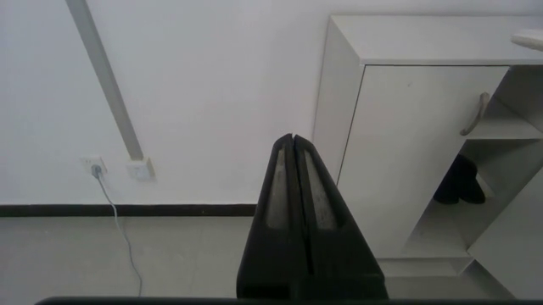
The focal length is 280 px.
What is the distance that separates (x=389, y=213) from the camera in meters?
0.694

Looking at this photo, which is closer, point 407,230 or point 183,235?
point 407,230

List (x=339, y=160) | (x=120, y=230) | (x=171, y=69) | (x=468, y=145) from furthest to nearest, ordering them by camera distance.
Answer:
(x=120, y=230)
(x=468, y=145)
(x=171, y=69)
(x=339, y=160)

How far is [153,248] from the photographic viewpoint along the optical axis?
1.004m

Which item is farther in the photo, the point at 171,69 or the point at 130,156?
the point at 130,156

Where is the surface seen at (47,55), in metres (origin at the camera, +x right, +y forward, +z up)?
(-0.552, 0.689, 0.250)

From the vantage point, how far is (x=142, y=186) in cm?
99.2

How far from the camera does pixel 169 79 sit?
73.0cm

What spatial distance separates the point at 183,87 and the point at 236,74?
14.8 centimetres

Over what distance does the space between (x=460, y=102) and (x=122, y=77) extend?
2.505 ft

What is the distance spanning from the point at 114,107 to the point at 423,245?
1.014 meters

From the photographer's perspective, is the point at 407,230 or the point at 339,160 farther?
the point at 407,230

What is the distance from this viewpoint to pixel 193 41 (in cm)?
67.1

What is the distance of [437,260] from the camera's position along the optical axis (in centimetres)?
97.7

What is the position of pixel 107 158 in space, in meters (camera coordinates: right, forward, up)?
(-0.531, 0.905, -0.008)

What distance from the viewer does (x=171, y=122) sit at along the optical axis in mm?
816

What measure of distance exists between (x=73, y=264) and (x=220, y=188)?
56.9cm

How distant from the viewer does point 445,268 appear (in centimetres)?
96.6

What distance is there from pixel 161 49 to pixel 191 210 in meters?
0.611

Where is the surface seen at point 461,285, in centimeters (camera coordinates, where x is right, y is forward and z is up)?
(64.5, 93.8, -44.0)

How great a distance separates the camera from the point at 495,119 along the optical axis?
26.97 inches

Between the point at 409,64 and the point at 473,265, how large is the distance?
0.932 meters

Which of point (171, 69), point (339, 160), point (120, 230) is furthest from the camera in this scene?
point (120, 230)
